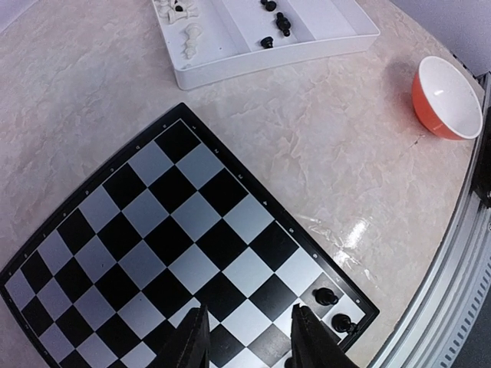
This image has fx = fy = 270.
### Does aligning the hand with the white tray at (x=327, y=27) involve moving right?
yep

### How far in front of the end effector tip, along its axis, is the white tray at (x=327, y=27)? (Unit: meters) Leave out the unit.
0.321

